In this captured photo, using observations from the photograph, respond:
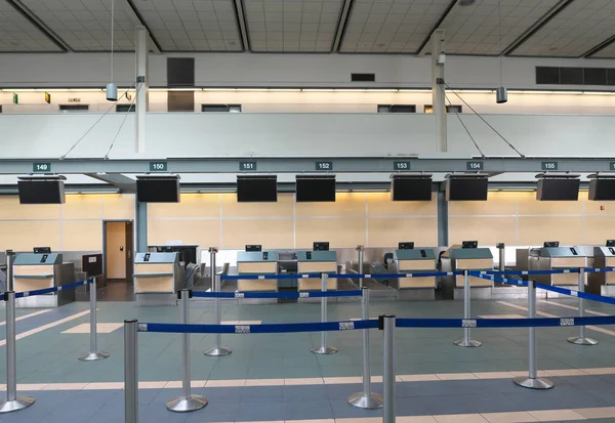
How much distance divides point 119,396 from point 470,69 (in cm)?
1298

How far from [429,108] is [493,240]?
5.22 m

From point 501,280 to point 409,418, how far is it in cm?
315

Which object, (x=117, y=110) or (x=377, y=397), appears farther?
(x=117, y=110)

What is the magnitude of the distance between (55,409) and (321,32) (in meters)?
10.6

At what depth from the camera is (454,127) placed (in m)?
12.2

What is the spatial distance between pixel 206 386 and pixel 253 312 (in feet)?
14.4

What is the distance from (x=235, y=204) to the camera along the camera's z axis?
14.4m

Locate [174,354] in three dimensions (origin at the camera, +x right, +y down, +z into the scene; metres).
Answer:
(-1.90, 2.06, 6.10)

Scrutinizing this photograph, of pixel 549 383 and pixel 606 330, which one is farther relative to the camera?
pixel 606 330

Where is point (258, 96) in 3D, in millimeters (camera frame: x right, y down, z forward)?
(-1536, -3621, 13422)

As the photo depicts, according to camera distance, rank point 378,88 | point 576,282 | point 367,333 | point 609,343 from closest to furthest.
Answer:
point 367,333, point 609,343, point 576,282, point 378,88

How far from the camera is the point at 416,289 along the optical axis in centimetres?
1052

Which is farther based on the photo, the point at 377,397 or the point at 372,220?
the point at 372,220

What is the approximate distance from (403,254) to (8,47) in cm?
1256

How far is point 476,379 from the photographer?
4.98 metres

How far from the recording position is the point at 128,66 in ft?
42.0

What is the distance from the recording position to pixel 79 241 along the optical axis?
14.3 m

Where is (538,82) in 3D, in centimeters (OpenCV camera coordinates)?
(733, -409, 1348)

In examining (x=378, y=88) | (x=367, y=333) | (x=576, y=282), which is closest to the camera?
(x=367, y=333)

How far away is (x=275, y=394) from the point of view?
4.55 metres

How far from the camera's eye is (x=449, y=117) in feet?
40.2

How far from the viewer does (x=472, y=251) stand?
35.7 ft
